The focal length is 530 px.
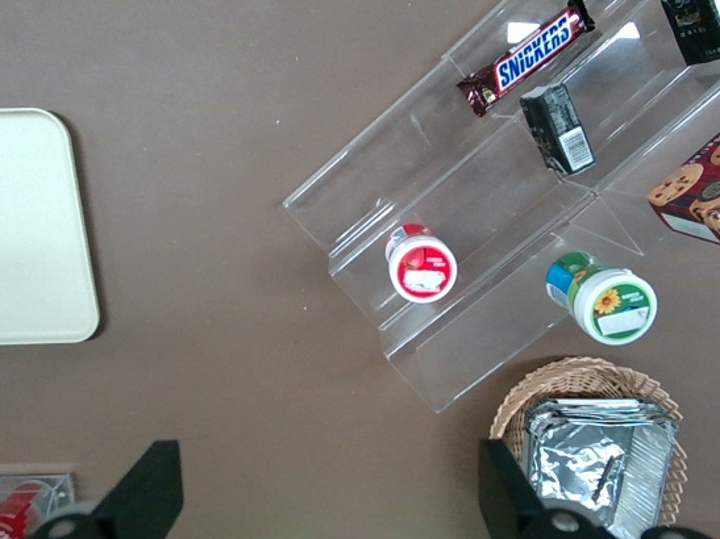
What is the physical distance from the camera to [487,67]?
46.5 centimetres

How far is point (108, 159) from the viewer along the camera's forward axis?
0.546 meters

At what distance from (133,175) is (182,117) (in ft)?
0.267

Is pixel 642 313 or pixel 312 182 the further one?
pixel 312 182

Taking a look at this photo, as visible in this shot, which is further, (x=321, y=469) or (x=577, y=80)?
(x=321, y=469)

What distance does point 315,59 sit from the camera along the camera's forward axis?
521 millimetres

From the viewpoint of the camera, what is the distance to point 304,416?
2.068 feet

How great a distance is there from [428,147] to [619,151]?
19.5 centimetres

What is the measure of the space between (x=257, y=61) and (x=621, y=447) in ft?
1.888

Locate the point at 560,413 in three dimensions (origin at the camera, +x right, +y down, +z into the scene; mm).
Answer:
(221, 159, 577)

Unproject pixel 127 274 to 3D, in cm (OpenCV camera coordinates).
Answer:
(-25.7, 0.5, 58.1)

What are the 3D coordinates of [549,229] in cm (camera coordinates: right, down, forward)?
(19.7, -4.2, 54.2)

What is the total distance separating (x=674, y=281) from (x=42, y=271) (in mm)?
702

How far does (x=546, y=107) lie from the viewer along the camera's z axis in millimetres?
408

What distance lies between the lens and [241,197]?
559mm

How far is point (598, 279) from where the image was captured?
0.354 meters

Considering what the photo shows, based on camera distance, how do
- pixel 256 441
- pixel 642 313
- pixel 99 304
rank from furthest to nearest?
pixel 256 441 > pixel 99 304 > pixel 642 313

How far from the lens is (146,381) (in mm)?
617

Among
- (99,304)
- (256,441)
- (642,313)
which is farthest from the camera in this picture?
(256,441)

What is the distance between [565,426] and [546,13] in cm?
43.2

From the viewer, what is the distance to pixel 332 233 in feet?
1.865

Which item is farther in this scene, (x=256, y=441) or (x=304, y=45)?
(x=256, y=441)

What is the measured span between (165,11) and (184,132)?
4.45 inches
